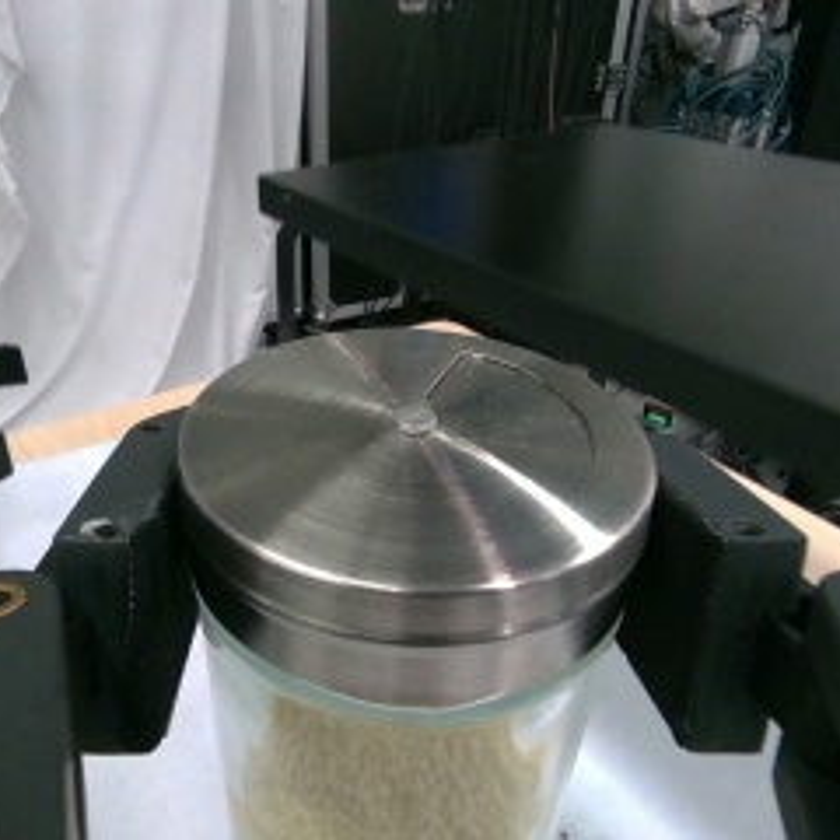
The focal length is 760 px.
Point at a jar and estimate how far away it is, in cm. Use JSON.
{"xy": [418, 474], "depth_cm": 8.0}
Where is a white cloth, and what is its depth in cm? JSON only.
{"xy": [82, 138], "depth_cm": 158.4}
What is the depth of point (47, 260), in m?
1.657
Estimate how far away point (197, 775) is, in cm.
31.2
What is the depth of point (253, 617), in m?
0.075
